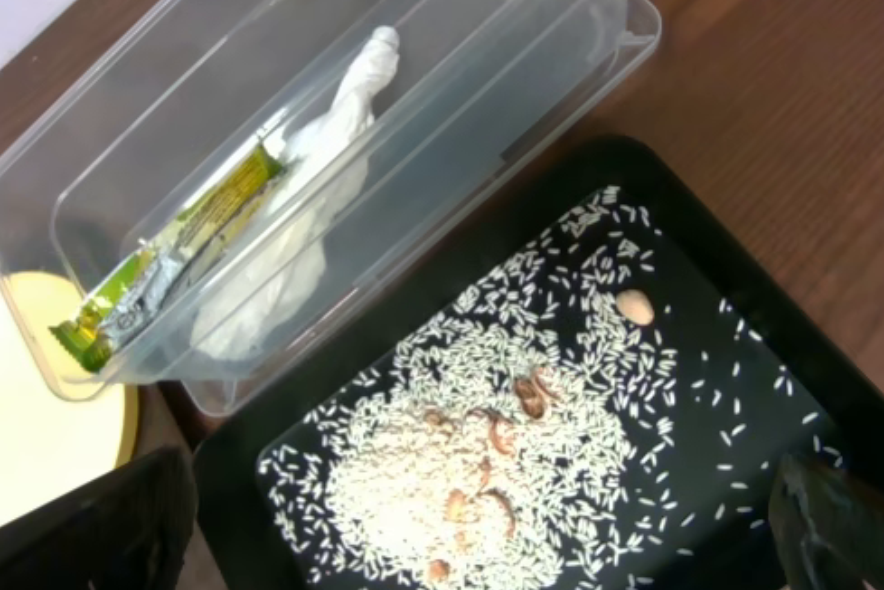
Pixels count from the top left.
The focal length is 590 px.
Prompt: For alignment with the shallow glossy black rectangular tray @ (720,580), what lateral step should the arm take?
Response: Right 10.2 centimeters.

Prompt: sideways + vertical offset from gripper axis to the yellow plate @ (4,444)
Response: Left 29.1 centimeters, down 16.6 centimeters.

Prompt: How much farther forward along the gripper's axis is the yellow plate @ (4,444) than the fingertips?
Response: 21.0 centimeters.

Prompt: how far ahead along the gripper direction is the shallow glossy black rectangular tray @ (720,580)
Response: 10.0 centimeters.

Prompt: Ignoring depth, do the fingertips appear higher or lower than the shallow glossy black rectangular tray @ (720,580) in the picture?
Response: Higher.

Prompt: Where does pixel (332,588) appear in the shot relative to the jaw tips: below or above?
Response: Below.

